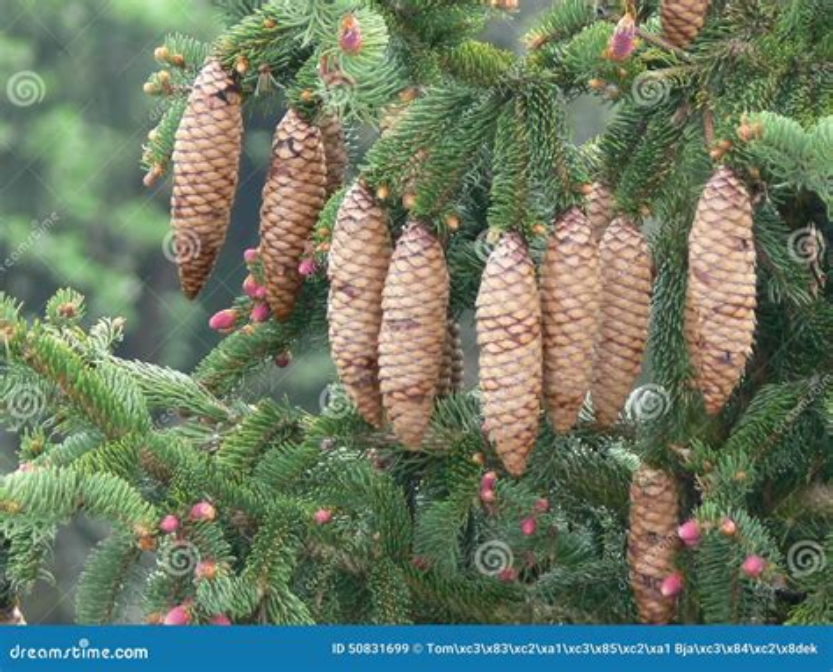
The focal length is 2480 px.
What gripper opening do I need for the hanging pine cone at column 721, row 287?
0.03 m
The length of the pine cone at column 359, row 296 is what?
0.13 m
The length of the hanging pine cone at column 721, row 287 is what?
0.13 m
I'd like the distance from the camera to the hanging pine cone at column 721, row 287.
1.28 m
